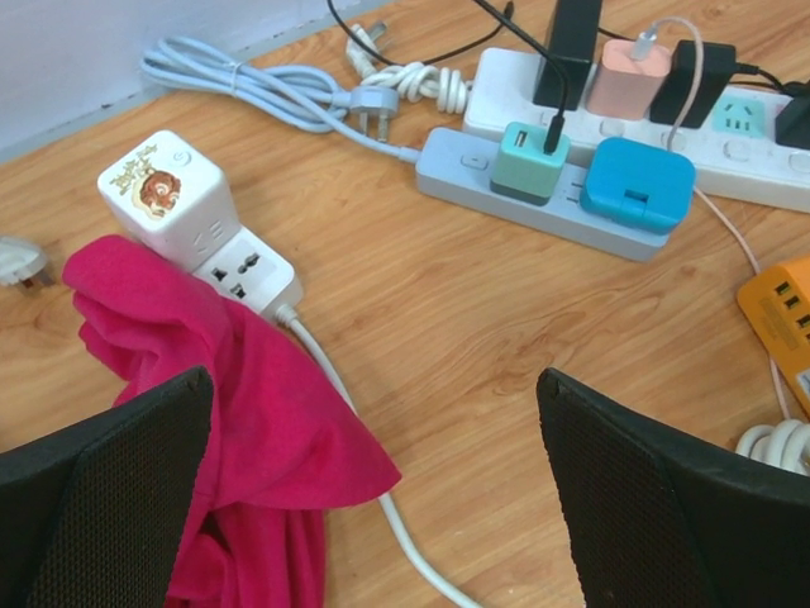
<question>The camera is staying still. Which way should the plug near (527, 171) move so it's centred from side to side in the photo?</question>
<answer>Left</answer>
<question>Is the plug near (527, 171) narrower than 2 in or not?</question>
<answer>Yep</answer>
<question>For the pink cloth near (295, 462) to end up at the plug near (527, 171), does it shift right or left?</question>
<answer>Right</answer>
